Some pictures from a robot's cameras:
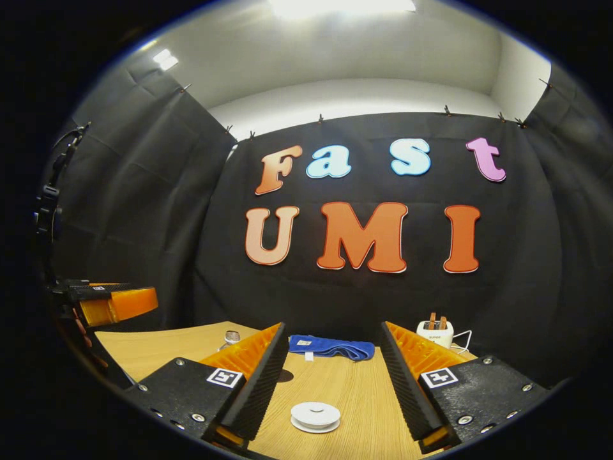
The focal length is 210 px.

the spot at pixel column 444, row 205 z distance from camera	68 centimeters
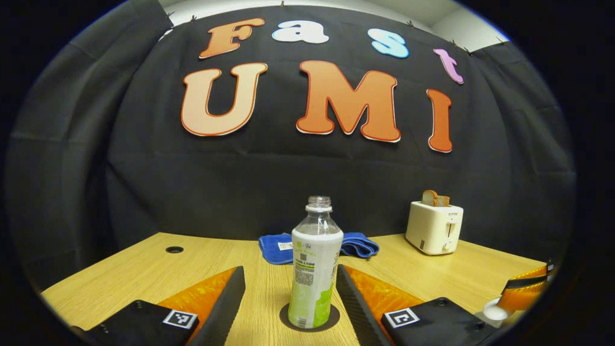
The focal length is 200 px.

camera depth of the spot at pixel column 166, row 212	51 centimeters
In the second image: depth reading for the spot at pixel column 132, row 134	47 centimeters
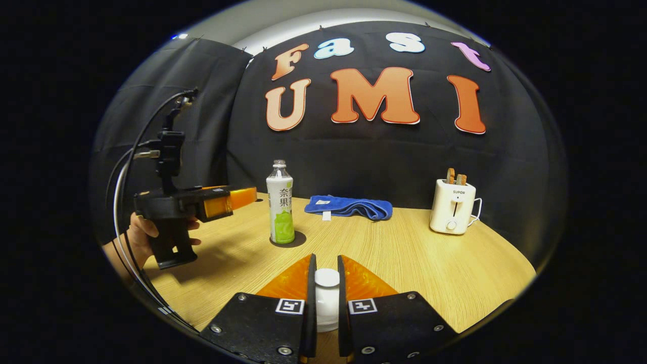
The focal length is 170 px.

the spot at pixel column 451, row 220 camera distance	34 centimeters
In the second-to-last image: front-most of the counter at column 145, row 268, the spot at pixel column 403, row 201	the counter at column 145, row 268
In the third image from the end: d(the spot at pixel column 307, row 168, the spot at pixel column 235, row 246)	60 centimeters
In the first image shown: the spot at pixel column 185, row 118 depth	107 centimeters
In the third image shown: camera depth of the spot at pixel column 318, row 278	11 centimeters
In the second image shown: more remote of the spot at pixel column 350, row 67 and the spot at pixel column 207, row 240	the spot at pixel column 350, row 67
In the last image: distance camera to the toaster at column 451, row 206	35 centimeters
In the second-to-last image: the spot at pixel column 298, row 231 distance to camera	19 centimeters
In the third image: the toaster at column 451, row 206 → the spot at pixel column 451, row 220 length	5 centimeters
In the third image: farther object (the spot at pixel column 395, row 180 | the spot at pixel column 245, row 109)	the spot at pixel column 245, row 109
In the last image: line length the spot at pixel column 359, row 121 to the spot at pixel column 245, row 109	75 centimeters
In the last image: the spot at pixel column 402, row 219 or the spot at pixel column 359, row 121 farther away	the spot at pixel column 359, row 121
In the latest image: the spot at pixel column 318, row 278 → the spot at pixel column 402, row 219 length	51 centimeters
